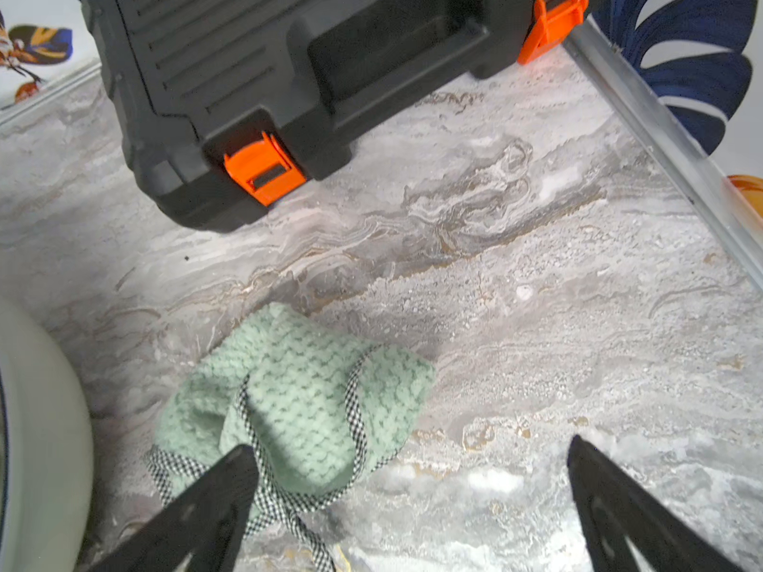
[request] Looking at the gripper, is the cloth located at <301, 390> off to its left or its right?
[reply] left
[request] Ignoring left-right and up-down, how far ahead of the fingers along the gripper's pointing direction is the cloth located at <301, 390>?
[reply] 0.077 metres
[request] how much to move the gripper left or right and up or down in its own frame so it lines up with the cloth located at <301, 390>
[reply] left: 0.068 metres and down: 0.049 metres
